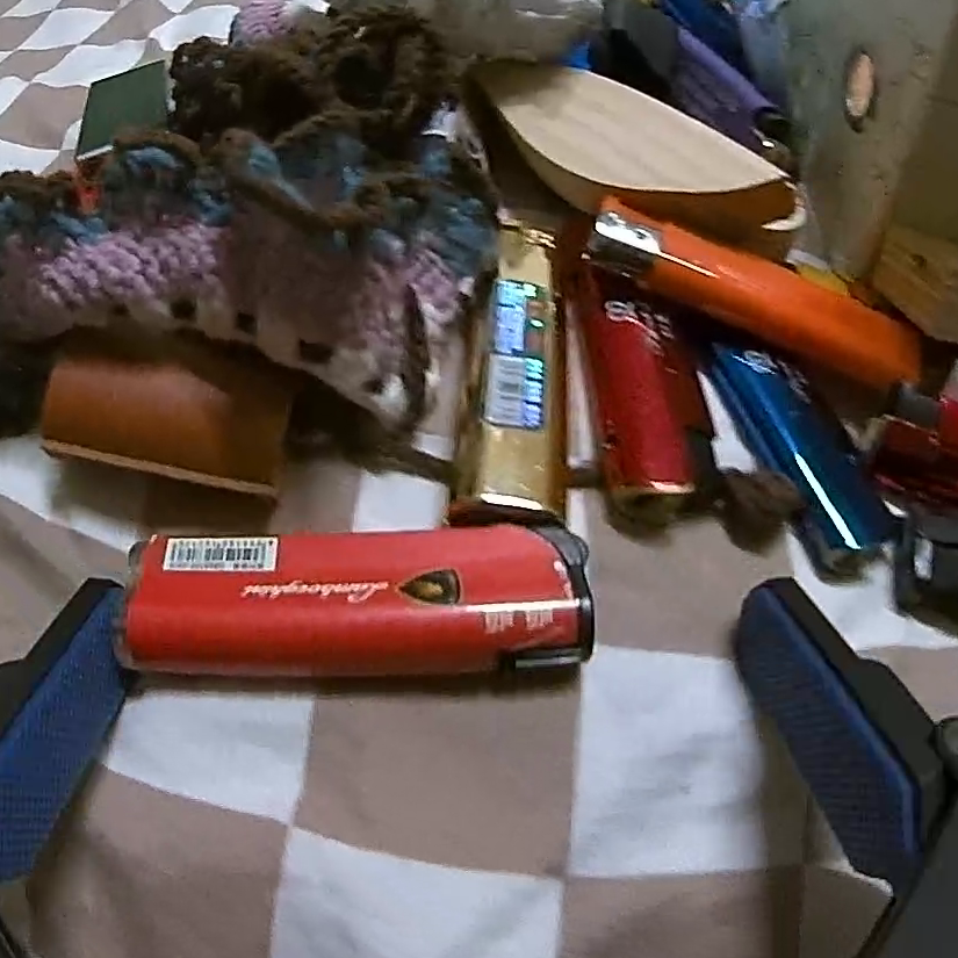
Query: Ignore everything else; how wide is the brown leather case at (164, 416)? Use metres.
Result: Approx. 0.024 m.
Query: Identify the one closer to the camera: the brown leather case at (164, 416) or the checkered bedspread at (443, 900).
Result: The checkered bedspread.
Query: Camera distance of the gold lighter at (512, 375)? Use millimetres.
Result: Approx. 128 mm.
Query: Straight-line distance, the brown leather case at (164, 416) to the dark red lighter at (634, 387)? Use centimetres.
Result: Approx. 8.5 cm.
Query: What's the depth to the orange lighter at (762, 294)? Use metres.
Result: Approx. 0.138 m.
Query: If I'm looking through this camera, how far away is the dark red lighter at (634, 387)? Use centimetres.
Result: Approx. 13.2 cm.
